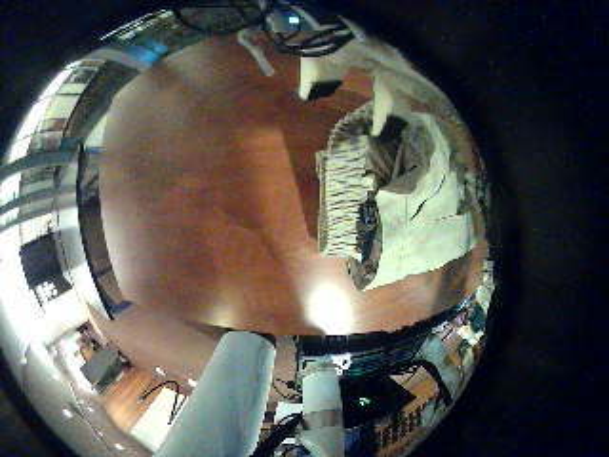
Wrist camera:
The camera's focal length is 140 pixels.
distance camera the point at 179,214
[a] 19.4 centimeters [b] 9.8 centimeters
[a] 19.4 centimeters
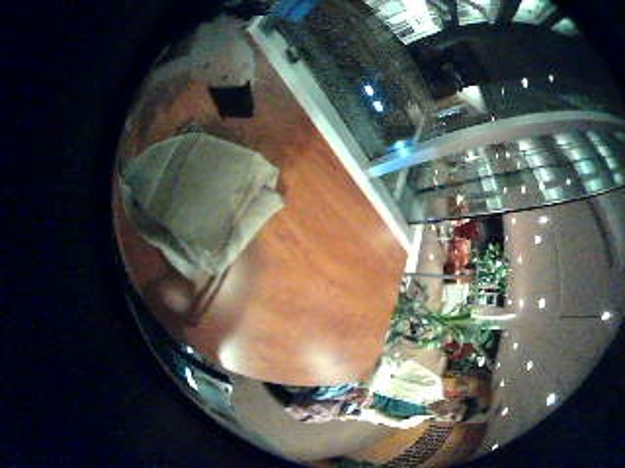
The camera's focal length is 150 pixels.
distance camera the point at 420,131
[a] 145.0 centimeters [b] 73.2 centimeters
[b] 73.2 centimeters
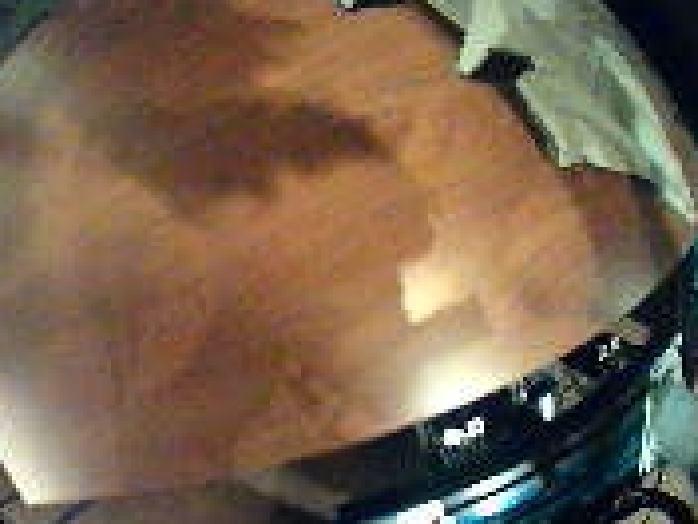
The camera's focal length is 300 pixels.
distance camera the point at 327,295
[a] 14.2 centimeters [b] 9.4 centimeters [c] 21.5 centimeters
[c] 21.5 centimeters
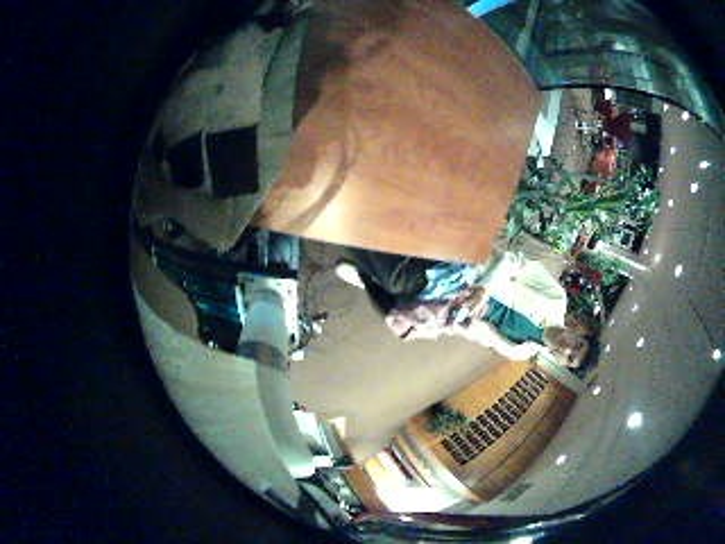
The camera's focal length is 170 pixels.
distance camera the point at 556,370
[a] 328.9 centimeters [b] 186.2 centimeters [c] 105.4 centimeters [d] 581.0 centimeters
[a] 328.9 centimeters
